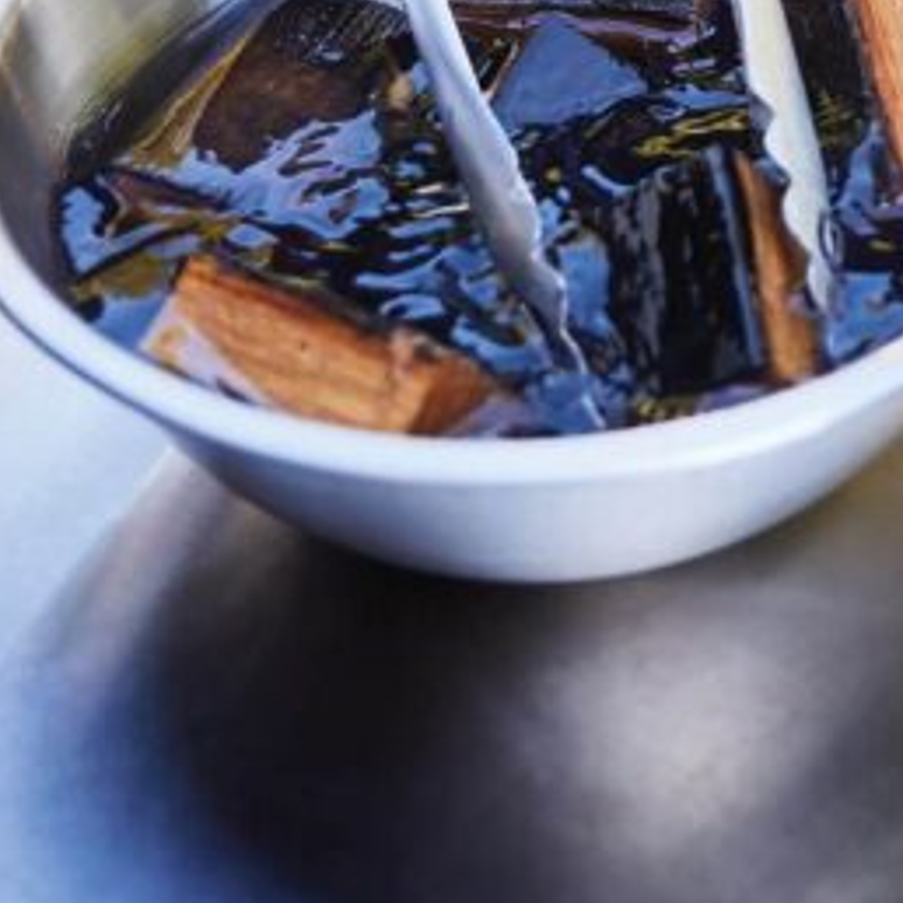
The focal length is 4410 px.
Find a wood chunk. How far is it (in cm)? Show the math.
Pixel: (309, 355)
Edges: (162, 309), (484, 404)
Size in pixels = √((484 − 162)² + (404 − 309)²) = 336 px
True size ≈ 7.4 cm
Depth = focal length × true size ÷ size in pixels = 4410 × 7.4 ÷ 336 = 97.1 cm
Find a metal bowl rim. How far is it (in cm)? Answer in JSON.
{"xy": [607, 446], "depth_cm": 91.4}
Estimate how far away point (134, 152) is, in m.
1.05
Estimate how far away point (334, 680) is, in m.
1.01
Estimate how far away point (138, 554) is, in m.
1.04
